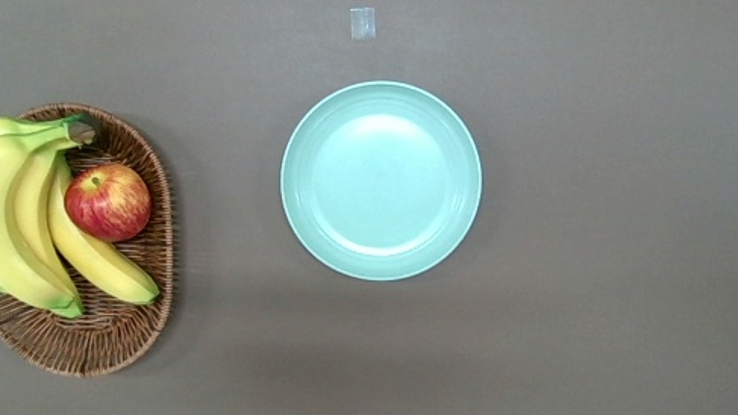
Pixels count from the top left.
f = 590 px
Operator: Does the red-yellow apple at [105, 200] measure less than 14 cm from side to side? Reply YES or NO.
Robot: YES.
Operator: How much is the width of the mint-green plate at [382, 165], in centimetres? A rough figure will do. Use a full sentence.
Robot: The width across the mint-green plate at [382, 165] works out to 20 cm.
